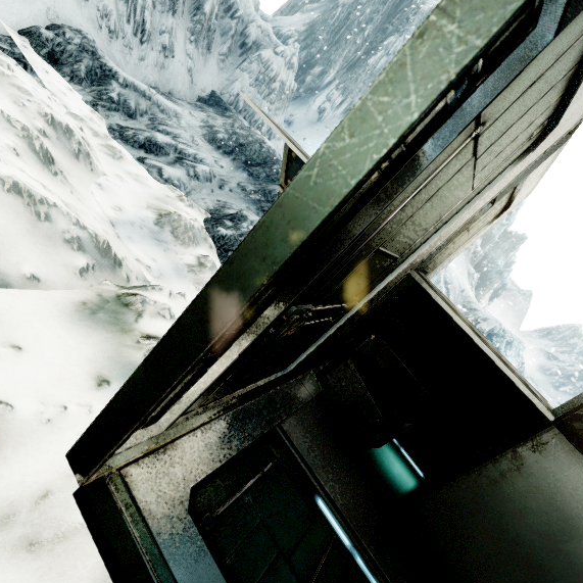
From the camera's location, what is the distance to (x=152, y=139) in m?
11.4

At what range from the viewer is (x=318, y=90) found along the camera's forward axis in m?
33.0

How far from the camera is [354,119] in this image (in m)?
0.77

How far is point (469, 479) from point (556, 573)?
703 mm

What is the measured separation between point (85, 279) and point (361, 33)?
3860cm

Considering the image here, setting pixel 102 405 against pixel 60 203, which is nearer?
pixel 102 405

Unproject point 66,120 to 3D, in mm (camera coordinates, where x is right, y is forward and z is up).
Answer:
(-5573, 8445, 4224)

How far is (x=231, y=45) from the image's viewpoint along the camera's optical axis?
65.8 ft

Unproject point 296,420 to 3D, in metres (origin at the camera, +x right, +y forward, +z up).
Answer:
(0.04, 2.50, -1.00)

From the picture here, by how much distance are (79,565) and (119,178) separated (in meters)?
8.49

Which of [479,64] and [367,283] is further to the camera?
[367,283]

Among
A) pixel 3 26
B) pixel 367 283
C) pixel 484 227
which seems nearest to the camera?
pixel 367 283

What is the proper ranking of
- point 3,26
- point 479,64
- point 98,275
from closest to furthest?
point 479,64, point 98,275, point 3,26

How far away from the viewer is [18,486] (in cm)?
264

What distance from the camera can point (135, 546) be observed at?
4.28ft

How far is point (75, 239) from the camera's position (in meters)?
5.24

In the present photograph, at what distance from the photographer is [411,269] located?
233 cm

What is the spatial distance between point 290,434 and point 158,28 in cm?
1978

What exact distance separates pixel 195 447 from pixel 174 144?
1267 centimetres

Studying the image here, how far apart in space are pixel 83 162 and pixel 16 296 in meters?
4.93

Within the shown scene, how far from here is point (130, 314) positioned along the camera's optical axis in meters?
4.98

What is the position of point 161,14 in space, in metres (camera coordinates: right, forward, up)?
(-5.94, 15.67, 12.71)

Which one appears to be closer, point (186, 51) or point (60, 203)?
point (60, 203)
